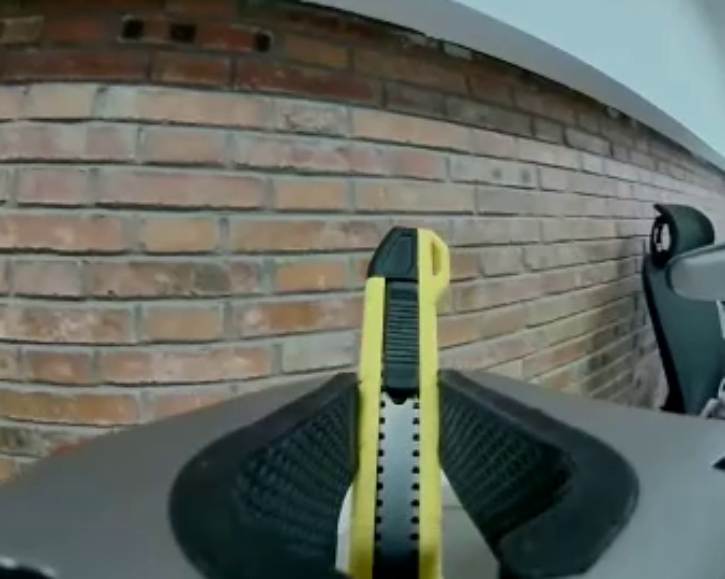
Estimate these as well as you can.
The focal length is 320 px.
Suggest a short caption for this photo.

Gripper holding a yellow box cutter

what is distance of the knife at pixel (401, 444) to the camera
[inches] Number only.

4.3

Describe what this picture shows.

Two black gripper fingers hold a yellow and black utility knife upright above a grey surface, with a brick wall behind it.

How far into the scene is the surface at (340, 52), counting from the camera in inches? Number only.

16.5

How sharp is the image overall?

Somewhat soft and grainy

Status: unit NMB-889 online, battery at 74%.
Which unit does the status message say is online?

The unit online is NMB-889.

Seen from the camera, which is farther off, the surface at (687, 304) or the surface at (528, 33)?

surface at (687, 304)

